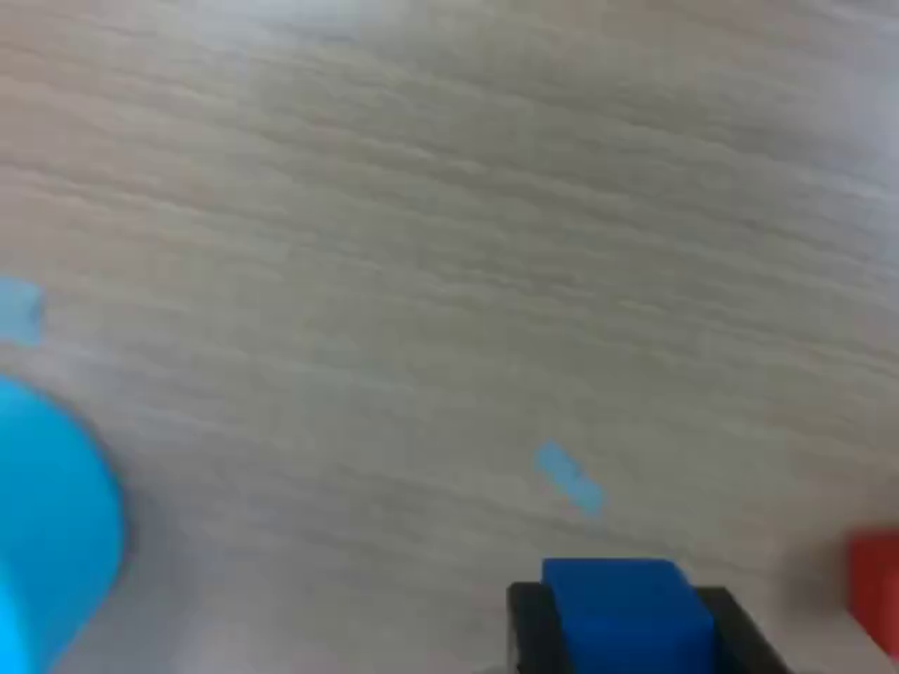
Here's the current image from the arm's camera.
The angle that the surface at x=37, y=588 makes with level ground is 80 deg.
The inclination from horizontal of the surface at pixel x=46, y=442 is 82 deg.
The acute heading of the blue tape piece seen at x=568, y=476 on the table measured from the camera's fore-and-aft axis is 43 deg.
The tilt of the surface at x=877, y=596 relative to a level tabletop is 89 deg.
